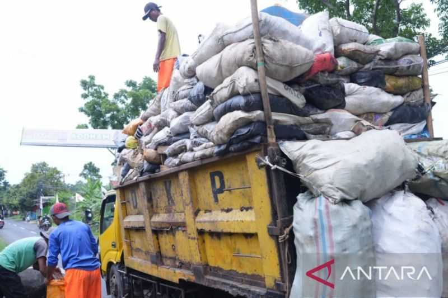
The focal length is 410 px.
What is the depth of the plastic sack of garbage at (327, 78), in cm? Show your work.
Endpoints: (310, 78), (349, 78)
True size ≈ 30.3 cm
Size in pixels = 349 - 310 = 39 px
Depth = focal length · true size / size in pixels = 410 · 30.3 / 39 = 318.5 cm
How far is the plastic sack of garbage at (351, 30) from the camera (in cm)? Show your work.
Endpoints: (331, 32), (368, 32)
True size ≈ 35.4 cm
Size in pixels = 368 - 331 = 37 px
Depth = focal length · true size / size in pixels = 410 · 35.4 / 37 = 392.3 cm
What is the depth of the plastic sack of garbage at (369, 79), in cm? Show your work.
Endpoints: (350, 75), (385, 80)
True size ≈ 32.3 cm
Size in pixels = √((385 - 350)² + (80 - 75)²) = 35 px
Depth = focal length · true size / size in pixels = 410 · 32.3 / 35 = 378.4 cm
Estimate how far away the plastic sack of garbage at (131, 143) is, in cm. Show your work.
Endpoints: (125, 142), (138, 142)
True size ≈ 16.8 cm
Size in pixels = 138 - 125 = 13 px
Depth = focal length · true size / size in pixels = 410 · 16.8 / 13 = 529.8 cm
